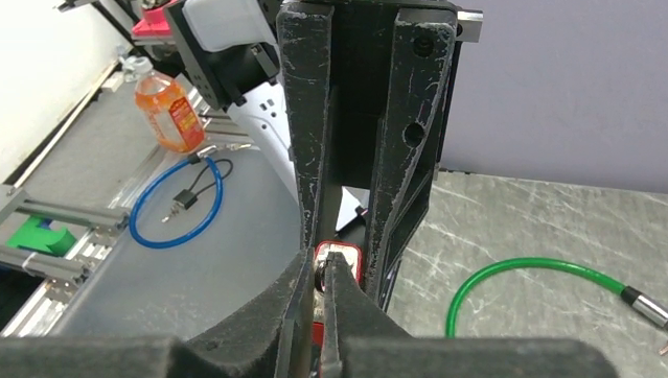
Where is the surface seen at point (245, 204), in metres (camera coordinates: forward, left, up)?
(0.825, 0.161, -0.028)

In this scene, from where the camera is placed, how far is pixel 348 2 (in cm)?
17.0

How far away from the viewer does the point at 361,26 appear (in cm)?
17.3

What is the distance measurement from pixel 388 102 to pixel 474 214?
0.594 metres

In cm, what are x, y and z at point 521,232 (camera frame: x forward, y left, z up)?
(68.5, -28.5, -6.6)

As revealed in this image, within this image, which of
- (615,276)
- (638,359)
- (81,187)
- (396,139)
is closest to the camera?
(396,139)

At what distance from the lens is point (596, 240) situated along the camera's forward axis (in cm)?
65.3

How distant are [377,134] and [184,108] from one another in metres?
0.800

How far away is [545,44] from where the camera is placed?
61.9 cm

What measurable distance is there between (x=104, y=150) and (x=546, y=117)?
92.63 inches

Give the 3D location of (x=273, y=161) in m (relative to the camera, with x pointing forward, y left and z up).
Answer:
(0.552, 0.073, 0.033)

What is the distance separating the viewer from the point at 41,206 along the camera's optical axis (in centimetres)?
90.1

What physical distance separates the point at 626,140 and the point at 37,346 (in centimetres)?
79.9

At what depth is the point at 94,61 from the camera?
2.905 meters

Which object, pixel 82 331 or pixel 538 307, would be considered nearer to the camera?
pixel 538 307

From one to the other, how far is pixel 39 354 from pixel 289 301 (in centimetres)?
6.8

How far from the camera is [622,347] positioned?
54.3 centimetres

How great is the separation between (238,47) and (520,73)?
15.94 inches

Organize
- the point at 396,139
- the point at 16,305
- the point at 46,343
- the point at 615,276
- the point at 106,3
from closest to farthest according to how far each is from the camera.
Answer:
the point at 46,343
the point at 396,139
the point at 615,276
the point at 16,305
the point at 106,3

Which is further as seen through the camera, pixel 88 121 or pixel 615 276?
pixel 88 121

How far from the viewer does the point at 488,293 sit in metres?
0.624

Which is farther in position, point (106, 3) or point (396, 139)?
point (106, 3)

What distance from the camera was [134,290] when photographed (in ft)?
2.411
